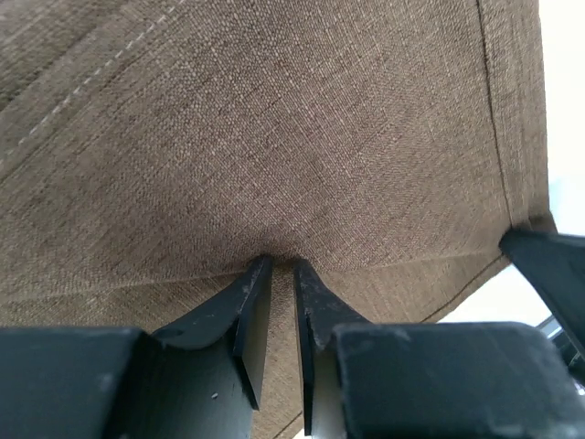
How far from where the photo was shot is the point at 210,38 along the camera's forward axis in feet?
0.33

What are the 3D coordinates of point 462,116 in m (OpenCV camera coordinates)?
(0.071, -0.046, 0.151)

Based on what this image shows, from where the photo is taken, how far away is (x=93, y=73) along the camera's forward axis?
9.2cm

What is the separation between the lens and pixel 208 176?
120mm

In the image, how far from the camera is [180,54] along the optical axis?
9.8cm

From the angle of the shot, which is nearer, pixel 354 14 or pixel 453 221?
pixel 354 14

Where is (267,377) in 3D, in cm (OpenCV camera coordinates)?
(-1.4, 7.9, 18.4)

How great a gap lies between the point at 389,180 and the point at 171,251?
0.303 ft

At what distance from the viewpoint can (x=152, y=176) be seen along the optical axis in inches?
4.44

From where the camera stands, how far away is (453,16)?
127mm

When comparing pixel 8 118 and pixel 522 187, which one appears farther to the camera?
pixel 522 187

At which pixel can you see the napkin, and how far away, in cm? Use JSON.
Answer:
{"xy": [274, 137], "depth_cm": 12.2}

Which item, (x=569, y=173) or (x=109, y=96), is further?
(x=569, y=173)

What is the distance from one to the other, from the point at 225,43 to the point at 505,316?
276 mm

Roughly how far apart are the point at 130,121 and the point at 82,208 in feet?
0.10

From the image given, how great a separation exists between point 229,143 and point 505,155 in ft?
0.45

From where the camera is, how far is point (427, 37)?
127 mm

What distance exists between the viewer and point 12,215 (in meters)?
0.10
